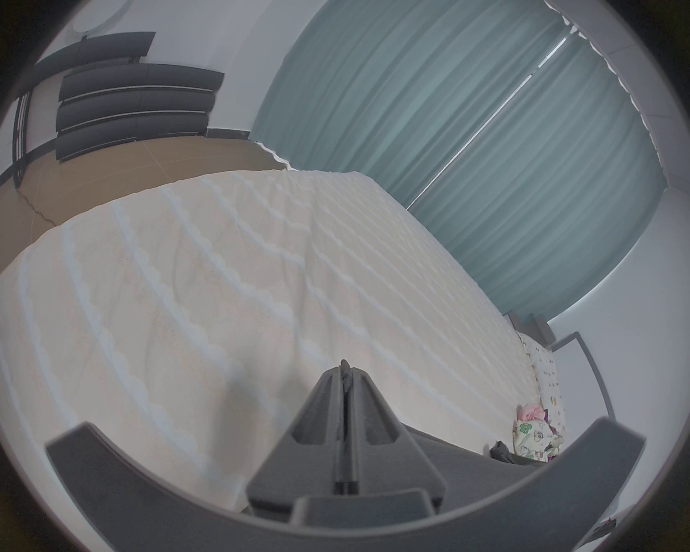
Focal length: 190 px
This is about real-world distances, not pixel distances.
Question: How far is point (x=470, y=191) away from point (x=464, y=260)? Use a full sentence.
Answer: The real-world distance between point (x=470, y=191) and point (x=464, y=260) is approximately 1.8 ft.

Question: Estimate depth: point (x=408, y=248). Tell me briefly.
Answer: Point (x=408, y=248) sits 2.0 ft from the camera.

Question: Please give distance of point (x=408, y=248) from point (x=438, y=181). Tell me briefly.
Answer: Straight-line distance, point (x=408, y=248) to point (x=438, y=181): 3.0 ft.

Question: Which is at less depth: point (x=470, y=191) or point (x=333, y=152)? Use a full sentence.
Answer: In this photo, of point (x=470, y=191) and point (x=333, y=152), the one closer to the camera is point (x=470, y=191).

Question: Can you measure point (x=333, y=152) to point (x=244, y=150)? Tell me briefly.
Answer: distance from point (x=333, y=152) to point (x=244, y=150) is roughly 2.7 ft

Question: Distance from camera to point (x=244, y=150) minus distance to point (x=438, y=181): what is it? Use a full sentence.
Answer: With point (x=438, y=181) set to zero depth, point (x=244, y=150) sits at 0.7 ft.

